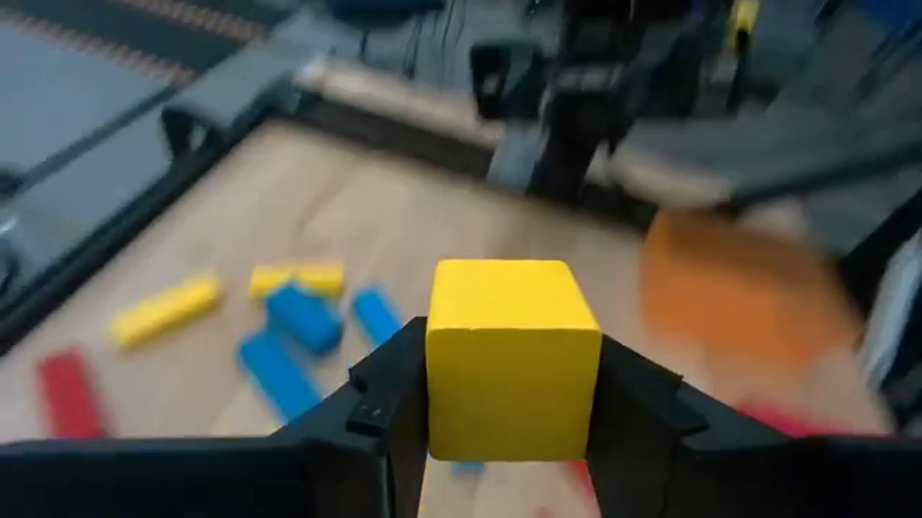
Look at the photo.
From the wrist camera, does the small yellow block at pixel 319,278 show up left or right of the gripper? left
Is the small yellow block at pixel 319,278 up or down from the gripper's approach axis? down
